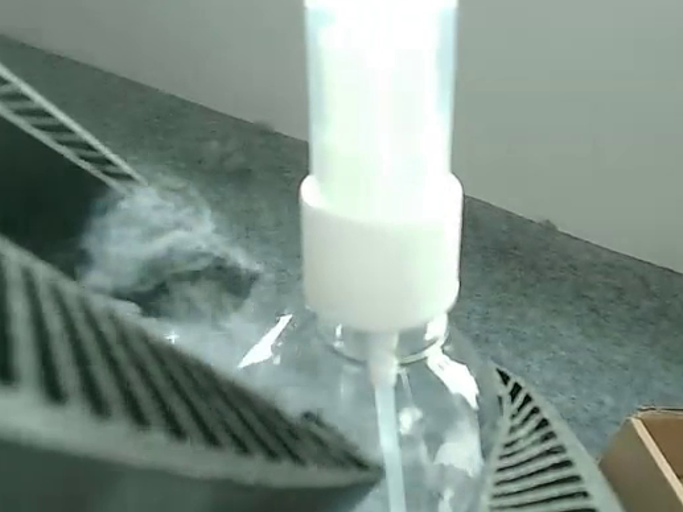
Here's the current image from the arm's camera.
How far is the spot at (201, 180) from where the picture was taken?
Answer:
0.423 m.
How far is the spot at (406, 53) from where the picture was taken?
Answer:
0.065 m.
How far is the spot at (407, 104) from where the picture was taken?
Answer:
0.066 m.
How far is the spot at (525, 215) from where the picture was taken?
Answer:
0.462 m.
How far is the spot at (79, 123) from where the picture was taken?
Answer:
0.460 m.
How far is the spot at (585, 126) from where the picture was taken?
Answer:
0.414 m.
